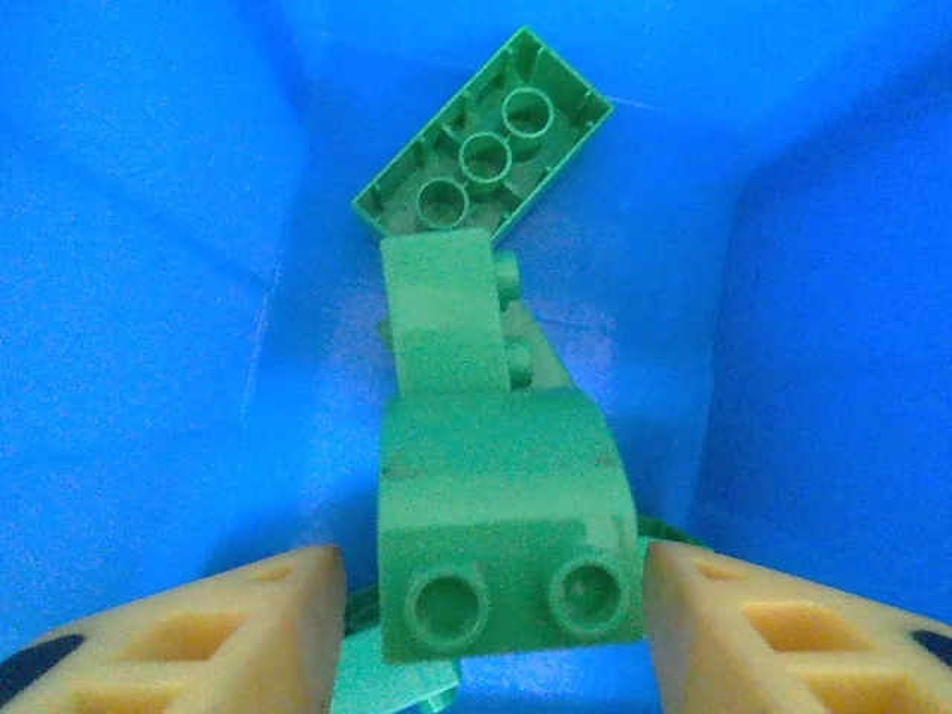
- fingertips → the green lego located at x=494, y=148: 103 mm
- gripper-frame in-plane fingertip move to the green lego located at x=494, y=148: right 1 mm / up 56 mm
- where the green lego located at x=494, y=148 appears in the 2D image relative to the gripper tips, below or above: above
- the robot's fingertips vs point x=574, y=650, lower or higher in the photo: higher
